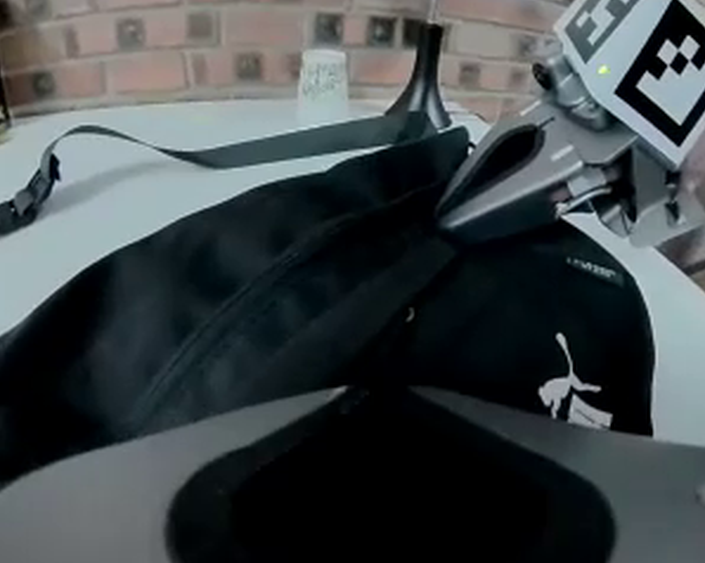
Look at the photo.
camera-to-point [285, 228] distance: 6.0 inches.
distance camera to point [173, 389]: 4.8 inches.
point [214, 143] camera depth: 14.3 inches.
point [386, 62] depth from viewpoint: 19.4 inches.
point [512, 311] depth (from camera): 6.4 inches.
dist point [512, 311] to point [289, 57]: 19.2 inches.
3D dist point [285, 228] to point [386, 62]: 18.7 inches.
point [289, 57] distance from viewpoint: 18.1 inches.
